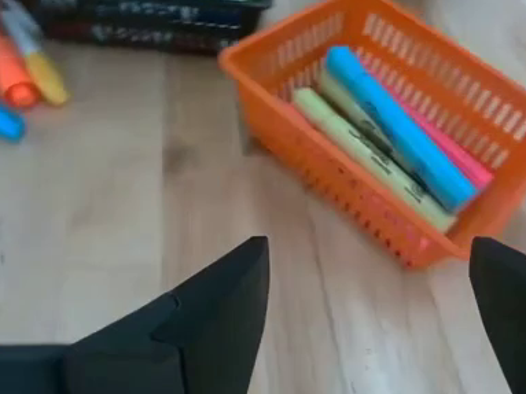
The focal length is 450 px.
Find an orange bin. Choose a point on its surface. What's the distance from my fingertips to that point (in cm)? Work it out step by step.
Where the fingertips would meet: at (372, 250), depth ≈ 10.9 cm
Orange bin: at (511, 131), depth ≈ 25.1 cm
Ahead = object depth - fingertip depth = 25.1 - 10.9 = 14.2 cm
Right of the fingertips ≈ 9.2 cm
Down from the fingertips ≈ -4.3 cm
Distance = sqrt(ahead^2 + right^2 + down^2) = sqrt(14.2^2 + 9.2^2 + (-4.3)^2) = 17.5 cm
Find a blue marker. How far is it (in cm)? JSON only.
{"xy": [451, 187], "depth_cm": 22.3}
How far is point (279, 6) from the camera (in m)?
0.338
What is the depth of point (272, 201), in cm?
24.2
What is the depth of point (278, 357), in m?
0.198
